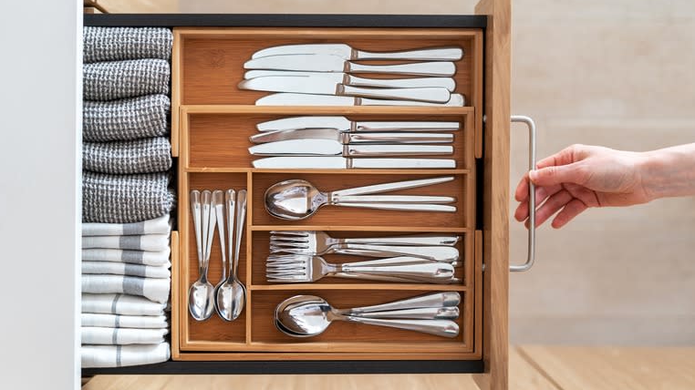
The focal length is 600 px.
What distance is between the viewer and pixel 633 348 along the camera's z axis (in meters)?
1.22

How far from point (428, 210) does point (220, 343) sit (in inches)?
14.3

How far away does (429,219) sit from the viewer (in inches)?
35.3

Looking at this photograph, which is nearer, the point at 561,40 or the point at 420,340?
the point at 420,340

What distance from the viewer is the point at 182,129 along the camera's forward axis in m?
0.86

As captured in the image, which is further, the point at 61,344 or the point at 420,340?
the point at 420,340

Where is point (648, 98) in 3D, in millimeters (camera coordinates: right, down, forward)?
(621, -199, 1232)

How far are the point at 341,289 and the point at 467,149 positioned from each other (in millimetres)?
279

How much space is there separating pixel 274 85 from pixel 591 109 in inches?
27.6

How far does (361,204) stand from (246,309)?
0.23 m

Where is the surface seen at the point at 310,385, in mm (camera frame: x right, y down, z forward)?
(-61, 314, 977)

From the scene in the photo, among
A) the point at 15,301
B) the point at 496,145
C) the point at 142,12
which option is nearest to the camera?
the point at 15,301

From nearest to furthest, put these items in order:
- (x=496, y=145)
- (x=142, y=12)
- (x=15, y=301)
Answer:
(x=15, y=301) < (x=496, y=145) < (x=142, y=12)

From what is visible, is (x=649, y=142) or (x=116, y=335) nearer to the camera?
(x=116, y=335)

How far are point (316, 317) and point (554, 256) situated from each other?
602 mm

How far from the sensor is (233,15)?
86cm

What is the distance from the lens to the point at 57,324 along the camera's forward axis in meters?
0.69

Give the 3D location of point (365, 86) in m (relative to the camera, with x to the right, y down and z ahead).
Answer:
(0.03, -0.16, 0.90)

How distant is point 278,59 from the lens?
89cm

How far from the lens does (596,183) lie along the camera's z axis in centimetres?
87

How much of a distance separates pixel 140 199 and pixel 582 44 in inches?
36.3

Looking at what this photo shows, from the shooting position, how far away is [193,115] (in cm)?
90

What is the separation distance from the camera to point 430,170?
2.86 ft
